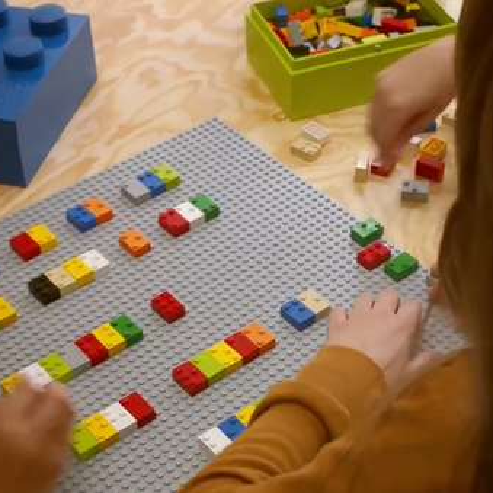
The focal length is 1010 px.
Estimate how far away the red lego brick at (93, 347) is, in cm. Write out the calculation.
Opposite edges: (82, 336), (102, 361)
Physical size ≈ 3.0 cm
Size in the image = √((102 − 82)² + (361 − 336)²) = 32 px
Distance from the camera = focal length × physical size / size in the image = 1010 × 3.0 / 32 = 94.7 cm
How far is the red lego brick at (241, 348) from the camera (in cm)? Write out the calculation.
Opposite edges: (232, 333), (254, 359)
Physical size ≈ 3.0 cm
Size in the image = √((254 − 232)² + (359 − 333)²) = 34 px
Distance from the camera = focal length × physical size / size in the image = 1010 × 3.0 / 34 = 89.1 cm
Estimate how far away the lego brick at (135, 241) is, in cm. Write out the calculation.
Opposite edges: (123, 231), (146, 254)
Physical size ≈ 3.2 cm
Size in the image = √((146 − 123)² + (254 − 231)²) = 33 px
Distance from the camera = focal length × physical size / size in the image = 1010 × 3.2 / 33 = 97.9 cm
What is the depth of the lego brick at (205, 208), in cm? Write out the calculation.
Opposite edges: (196, 194), (215, 217)
Physical size ≈ 3.2 cm
Size in the image = √((215 − 196)² + (217 − 194)²) = 30 px
Distance from the camera = focal length × physical size / size in the image = 1010 × 3.2 / 30 = 107.7 cm
